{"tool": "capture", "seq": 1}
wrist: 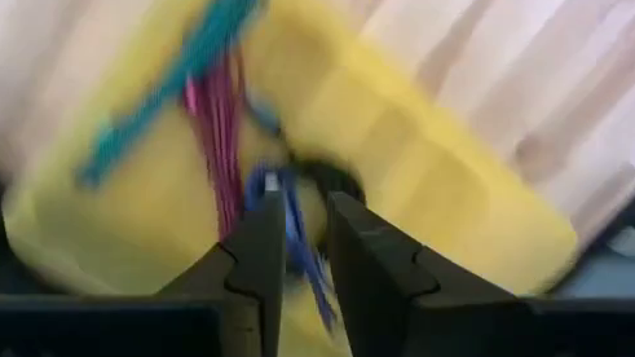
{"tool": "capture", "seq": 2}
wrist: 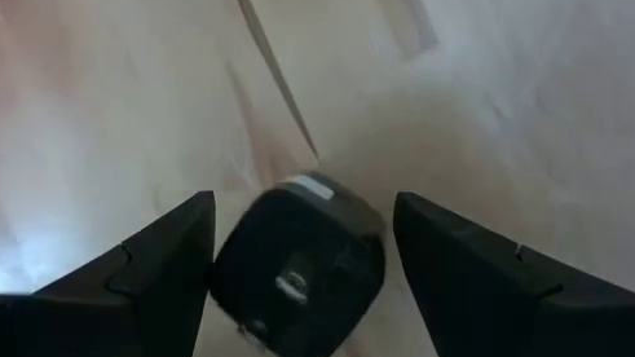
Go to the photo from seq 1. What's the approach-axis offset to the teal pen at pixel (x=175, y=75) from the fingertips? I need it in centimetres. Around 14.5 cm
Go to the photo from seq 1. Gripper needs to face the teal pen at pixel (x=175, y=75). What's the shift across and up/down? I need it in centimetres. Left 6.5 cm, up 0.6 cm
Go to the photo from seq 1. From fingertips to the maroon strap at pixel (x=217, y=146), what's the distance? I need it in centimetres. Around 15.5 cm
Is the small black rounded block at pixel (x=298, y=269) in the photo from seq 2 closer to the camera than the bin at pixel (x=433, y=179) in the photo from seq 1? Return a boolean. True
